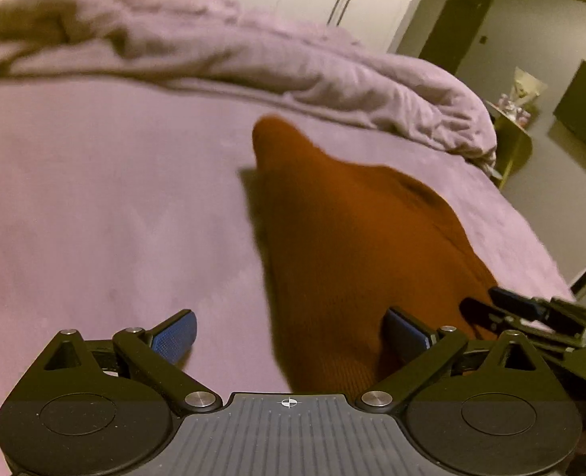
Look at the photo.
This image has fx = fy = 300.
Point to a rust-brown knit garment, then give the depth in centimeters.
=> 348,235, 17.0 cm
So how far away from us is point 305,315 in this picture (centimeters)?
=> 15.8 cm, roughly.
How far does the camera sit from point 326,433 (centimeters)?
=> It's 5.1 cm away.
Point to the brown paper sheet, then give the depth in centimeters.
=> I'd need a view that shows the brown paper sheet, and this one doesn't.
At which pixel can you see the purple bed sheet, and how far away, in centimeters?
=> 107,215, 19.7 cm
